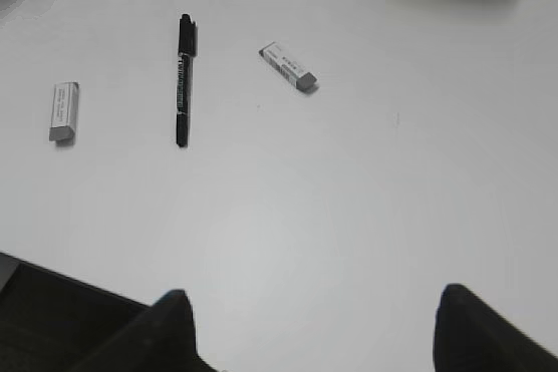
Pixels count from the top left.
With respect to the gripper tips, the lateral displacement of the pen is 0.108 m to the left.
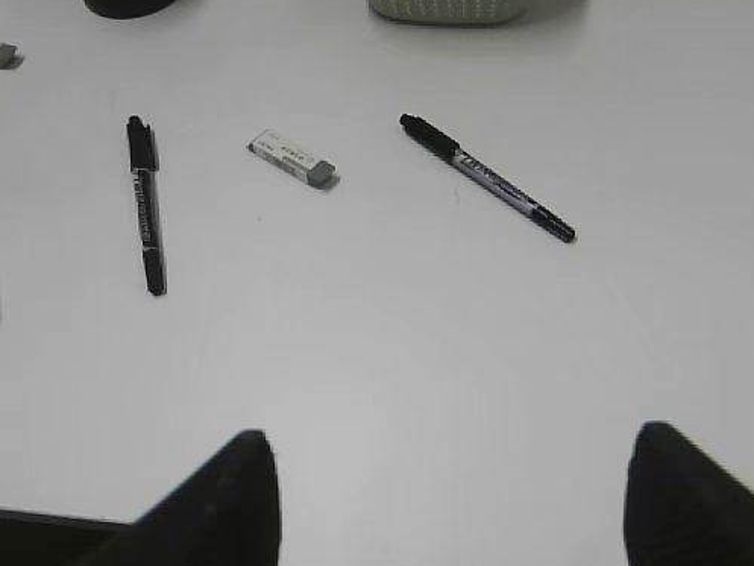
With respect to the gripper tips, the lateral displacement of the dark pen at pixel <144, 163> is 0.183 m to the left.
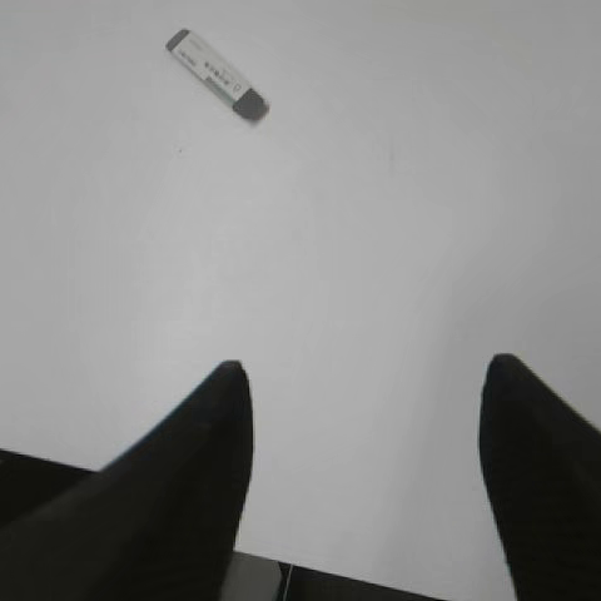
With respect to the gripper tips, the lateral displacement of the eraser is 0.076 m to the left.
